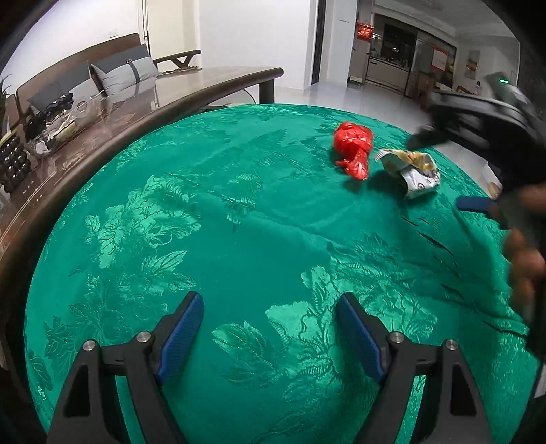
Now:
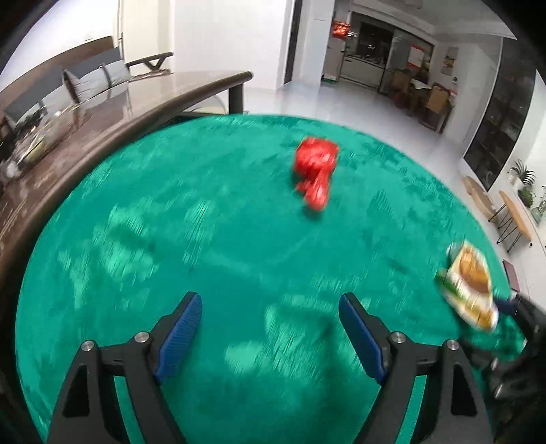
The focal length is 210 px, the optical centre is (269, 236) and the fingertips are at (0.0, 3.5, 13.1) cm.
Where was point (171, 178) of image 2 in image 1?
[210, 153]
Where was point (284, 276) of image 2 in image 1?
[328, 239]
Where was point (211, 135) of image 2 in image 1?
[248, 119]
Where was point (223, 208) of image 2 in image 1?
[264, 178]
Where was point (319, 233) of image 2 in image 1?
[360, 203]
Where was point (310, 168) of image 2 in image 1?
[349, 146]
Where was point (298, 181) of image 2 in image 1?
[336, 160]
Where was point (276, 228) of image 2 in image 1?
[319, 196]
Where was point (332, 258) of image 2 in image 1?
[375, 225]
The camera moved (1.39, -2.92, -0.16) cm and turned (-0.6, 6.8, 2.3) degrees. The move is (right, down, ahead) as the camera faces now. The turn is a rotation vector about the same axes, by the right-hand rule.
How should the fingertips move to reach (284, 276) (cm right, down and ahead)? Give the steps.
Match in image 1: (328, 239)
Lens distortion: small
With the camera's turn undone = (328, 239) rotated by (0.6, -6.8, -2.3) degrees = (302, 235)
Disparity in y = 235 - 276 = -41 px
Pixels from centre = 235 - 236 = -1 px
Depth = (focal length * move down - pixels from centre * move ahead) / disparity = (210 * (-2.92) - (-1) * (-0.16)) / (-41) = (-613.2 - 0.16) / (-41) = -613.36 / (-41) = 15.0 cm
Right of the camera = (x - centre x) * depth / focal length = (284 - 269) * 15.0 / 210 = 1.1 cm
Down from the camera = (y - centre y) * depth / focal length = (276 - 236) * 15.0 / 210 = 2.9 cm
Offset = (right, down, depth) - fingertips = (1.1, 2.9, 15.0) - (0.0, 3.5, 13.1) = (1.1, -0.6, 1.9) cm
Between the fingers? no
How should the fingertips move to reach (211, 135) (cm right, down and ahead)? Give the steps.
Match in image 1: (248, 119)
Lens distortion: too large to triangulate
Estimated depth ≈ 27.8 cm
Right of the camera ≈ -8.7 cm
Down from the camera ≈ -15.0 cm
Offset = (right, down, depth) - fingertips = (-8.7, -15.0, 27.8) - (0.0, 3.5, 13.1) = (-8.7, -18.5, 14.7) cm
Between the fingers? no
